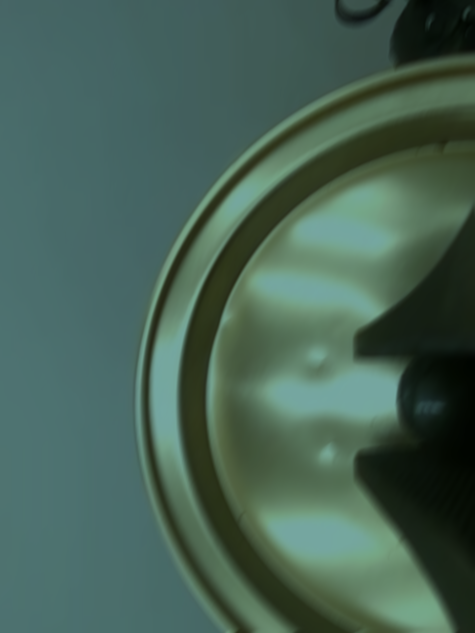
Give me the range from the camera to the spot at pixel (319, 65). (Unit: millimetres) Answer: about 535 millimetres
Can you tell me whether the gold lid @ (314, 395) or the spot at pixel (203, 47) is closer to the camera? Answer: the gold lid @ (314, 395)
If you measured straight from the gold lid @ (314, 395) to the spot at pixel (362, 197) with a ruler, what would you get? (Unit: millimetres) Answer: about 56 millimetres
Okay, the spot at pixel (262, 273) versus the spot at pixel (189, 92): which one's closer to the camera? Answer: the spot at pixel (262, 273)
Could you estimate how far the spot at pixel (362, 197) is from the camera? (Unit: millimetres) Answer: about 143 millimetres
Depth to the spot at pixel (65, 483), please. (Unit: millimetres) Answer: about 406 millimetres
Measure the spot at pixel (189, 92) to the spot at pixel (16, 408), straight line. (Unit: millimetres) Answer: about 303 millimetres
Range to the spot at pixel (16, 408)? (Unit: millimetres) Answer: about 391 millimetres
